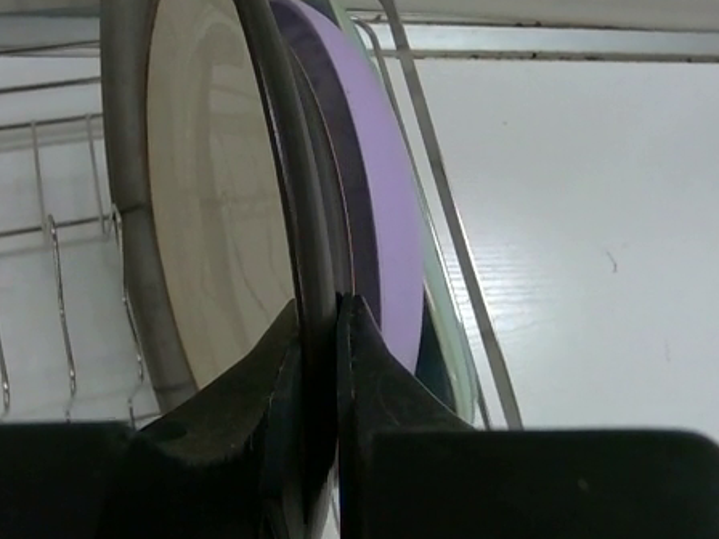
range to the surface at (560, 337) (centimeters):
40
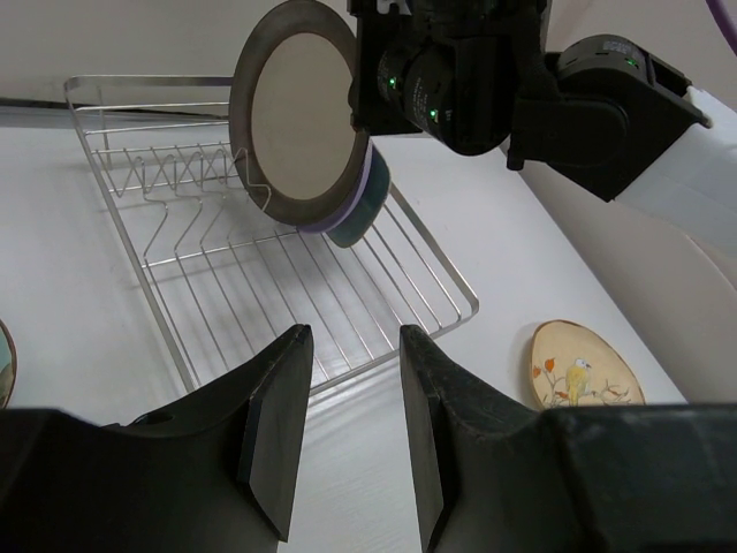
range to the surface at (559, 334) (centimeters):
66
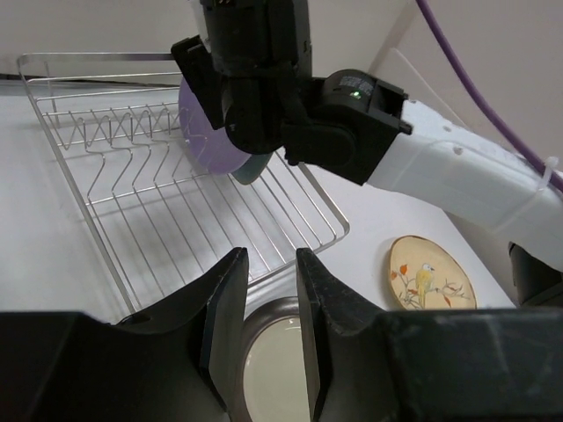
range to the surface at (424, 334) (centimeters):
3
